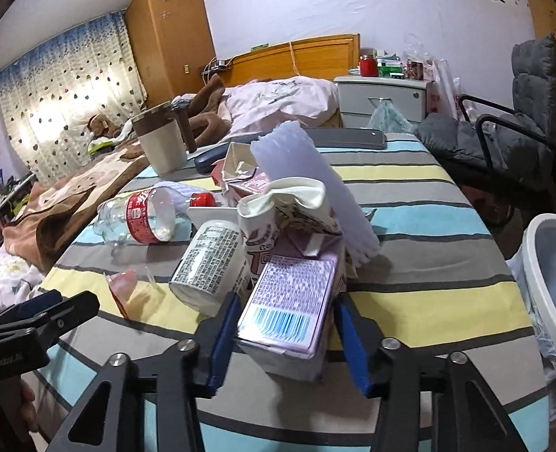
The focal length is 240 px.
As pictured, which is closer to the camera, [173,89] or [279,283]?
[279,283]

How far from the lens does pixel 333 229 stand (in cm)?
12.4

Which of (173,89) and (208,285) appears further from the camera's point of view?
(173,89)

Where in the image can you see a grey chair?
(525,137)

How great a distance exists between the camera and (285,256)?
0.122 meters

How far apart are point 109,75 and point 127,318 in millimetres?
2805

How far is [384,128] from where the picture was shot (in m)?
0.823

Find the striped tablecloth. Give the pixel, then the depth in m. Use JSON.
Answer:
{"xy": [427, 293], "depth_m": 0.140}

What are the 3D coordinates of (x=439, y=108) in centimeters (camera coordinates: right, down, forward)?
(74.8, -56.4, 84.0)

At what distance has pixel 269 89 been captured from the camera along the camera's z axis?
1.062 m

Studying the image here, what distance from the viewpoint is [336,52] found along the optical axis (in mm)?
1094

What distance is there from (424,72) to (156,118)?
43.41 inches

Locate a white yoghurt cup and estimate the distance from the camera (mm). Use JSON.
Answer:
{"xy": [213, 269], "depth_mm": 137}

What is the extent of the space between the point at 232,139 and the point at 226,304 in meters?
0.686

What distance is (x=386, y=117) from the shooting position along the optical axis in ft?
2.626

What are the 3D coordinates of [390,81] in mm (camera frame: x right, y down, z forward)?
(428, -567, 733)

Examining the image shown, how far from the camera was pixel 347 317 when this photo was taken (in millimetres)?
95

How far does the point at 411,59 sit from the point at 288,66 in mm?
811

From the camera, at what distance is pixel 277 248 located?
0.127 meters

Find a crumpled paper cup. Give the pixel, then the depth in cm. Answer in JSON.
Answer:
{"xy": [275, 211], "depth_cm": 12.4}

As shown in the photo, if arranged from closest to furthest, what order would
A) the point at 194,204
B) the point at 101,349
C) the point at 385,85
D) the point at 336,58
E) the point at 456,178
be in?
the point at 101,349, the point at 194,204, the point at 456,178, the point at 385,85, the point at 336,58

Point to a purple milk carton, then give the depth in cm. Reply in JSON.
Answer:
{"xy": [291, 301], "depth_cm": 10.4}
